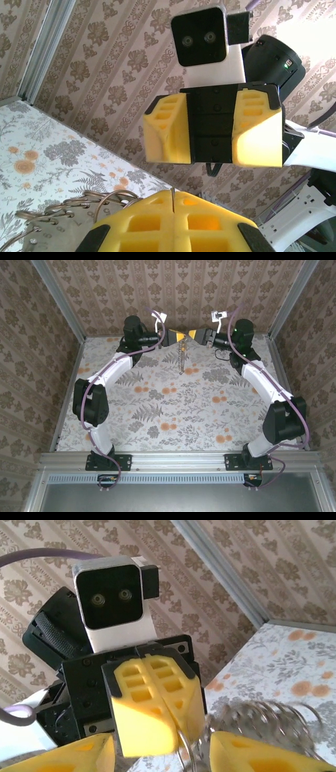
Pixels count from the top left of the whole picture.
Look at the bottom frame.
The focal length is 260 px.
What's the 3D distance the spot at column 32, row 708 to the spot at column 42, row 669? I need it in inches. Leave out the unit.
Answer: 18.1
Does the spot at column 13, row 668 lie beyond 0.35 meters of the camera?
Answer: Yes
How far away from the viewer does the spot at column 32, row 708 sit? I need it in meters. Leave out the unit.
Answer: 0.292
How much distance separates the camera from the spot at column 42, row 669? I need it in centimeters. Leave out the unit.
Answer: 71.0
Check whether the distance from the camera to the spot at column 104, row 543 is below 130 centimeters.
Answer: Yes
